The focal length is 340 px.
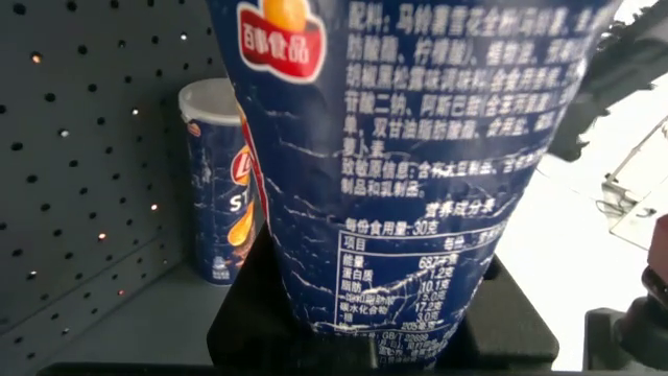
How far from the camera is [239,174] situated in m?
0.26

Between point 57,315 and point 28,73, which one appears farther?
point 57,315

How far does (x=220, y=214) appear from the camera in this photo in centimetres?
28.0

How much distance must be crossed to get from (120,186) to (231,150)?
0.09 metres

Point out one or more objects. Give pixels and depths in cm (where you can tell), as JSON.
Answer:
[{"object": "standing can", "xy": [219, 188], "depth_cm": 26.3}, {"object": "held can", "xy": [418, 156]}]

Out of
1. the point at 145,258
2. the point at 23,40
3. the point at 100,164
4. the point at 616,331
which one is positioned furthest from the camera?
the point at 616,331

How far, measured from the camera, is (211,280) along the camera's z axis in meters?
0.34

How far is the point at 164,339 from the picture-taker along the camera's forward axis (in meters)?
0.30

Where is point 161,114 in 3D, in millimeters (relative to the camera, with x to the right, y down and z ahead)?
(-132, -60, 260)

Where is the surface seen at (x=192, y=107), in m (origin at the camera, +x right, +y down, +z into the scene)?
(-0.097, -0.059, 0.234)

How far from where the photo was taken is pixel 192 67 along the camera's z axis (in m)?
0.27

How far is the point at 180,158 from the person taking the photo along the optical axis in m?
0.29

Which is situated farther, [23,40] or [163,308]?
[163,308]

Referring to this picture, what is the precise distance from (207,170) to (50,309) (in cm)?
15.5

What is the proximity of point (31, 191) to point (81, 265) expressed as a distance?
0.08 m

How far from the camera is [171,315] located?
0.32m

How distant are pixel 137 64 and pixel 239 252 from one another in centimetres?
17.6

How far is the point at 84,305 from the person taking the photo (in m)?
0.28
